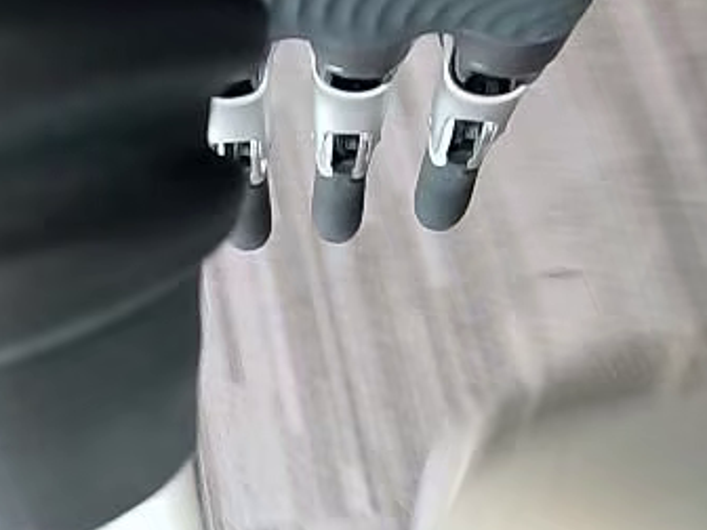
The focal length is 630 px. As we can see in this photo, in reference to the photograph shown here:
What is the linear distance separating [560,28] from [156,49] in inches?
3.35

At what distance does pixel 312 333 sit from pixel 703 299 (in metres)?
0.38

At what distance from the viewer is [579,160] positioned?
2.029 feet

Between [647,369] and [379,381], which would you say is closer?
[647,369]

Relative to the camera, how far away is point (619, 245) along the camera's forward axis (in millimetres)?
590

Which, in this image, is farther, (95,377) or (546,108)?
(546,108)

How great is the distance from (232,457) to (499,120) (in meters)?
0.68

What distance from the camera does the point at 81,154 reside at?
0.05 metres

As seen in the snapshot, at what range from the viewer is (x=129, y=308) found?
2.51 inches

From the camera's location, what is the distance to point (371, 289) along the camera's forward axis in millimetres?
703

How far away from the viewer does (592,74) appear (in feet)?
2.05

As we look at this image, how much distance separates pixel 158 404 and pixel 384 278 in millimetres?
627

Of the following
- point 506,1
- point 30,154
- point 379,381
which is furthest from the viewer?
point 379,381

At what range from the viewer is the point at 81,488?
68 millimetres

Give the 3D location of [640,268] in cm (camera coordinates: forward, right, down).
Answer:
(57.9, 24.9, 0.4)

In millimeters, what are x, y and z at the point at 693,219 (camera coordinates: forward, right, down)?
(566, 285, -36)

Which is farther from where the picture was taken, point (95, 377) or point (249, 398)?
point (249, 398)

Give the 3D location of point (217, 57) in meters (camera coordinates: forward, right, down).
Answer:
(0.060, -0.013, -0.019)

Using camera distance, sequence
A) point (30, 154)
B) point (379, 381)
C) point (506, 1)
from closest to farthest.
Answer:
point (30, 154) → point (506, 1) → point (379, 381)

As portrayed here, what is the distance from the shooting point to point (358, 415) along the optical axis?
0.69 meters

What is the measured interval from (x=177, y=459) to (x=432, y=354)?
1.946 ft

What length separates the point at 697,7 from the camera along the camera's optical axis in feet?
1.94
